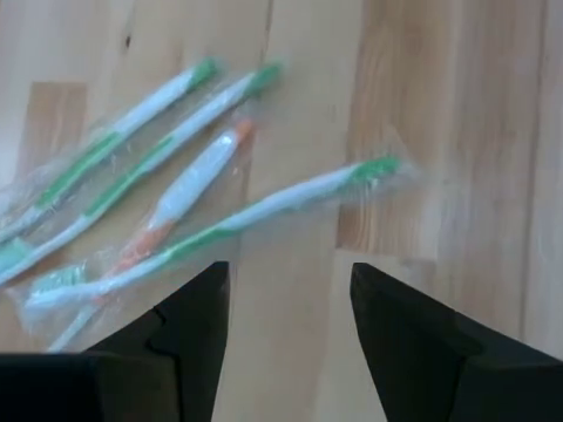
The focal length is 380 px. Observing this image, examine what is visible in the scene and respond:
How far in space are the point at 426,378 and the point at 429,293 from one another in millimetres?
105

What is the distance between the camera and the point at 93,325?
0.602 ft

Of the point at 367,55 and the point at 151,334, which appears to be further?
the point at 367,55

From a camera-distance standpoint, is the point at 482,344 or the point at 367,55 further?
the point at 367,55

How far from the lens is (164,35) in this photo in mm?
196

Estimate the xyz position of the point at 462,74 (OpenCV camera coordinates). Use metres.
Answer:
(0.080, -0.061, 0.175)

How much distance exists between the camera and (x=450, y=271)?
0.167 metres

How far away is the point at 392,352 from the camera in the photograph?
8.2 centimetres

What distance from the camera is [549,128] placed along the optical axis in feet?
0.550

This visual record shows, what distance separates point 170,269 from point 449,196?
0.430 ft

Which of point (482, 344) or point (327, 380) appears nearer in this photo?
point (482, 344)

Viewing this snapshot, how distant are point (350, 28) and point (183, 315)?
0.163 m

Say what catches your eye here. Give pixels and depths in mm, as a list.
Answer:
- wrapped toothbrushes (187, 190): 180 mm

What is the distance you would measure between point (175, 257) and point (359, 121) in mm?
106

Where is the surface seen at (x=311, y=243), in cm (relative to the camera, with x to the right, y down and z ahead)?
(1.3, 1.5, 17.6)

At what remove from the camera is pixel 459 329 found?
0.069 m

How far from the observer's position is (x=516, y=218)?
166mm

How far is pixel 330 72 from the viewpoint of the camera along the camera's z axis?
183mm
